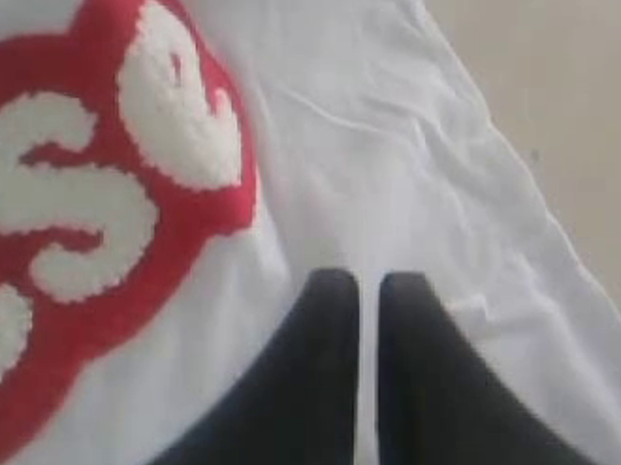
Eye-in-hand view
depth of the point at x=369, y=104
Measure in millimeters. 273mm
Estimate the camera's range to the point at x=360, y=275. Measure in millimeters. 264mm
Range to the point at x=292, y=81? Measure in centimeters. 25.5cm
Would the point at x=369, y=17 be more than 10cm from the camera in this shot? yes
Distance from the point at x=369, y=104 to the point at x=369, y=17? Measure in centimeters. 2.8cm
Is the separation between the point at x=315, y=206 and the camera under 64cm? yes
